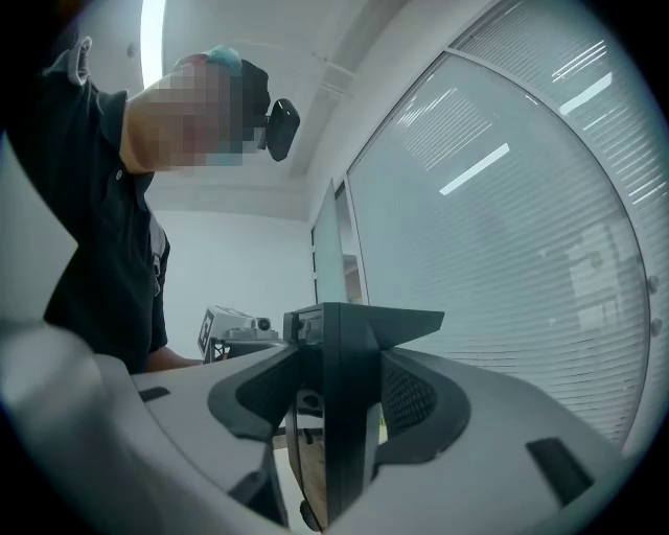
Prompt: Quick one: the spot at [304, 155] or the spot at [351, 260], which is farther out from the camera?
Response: The spot at [304, 155].

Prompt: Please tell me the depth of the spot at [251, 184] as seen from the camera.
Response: Around 2.11 m.

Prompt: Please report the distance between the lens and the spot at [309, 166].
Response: Around 2.27 m.

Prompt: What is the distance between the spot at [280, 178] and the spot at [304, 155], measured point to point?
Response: Around 0.55 m.

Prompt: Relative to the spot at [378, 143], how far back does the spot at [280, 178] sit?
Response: Around 1.46 m.

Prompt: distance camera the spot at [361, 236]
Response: Around 1.03 m.

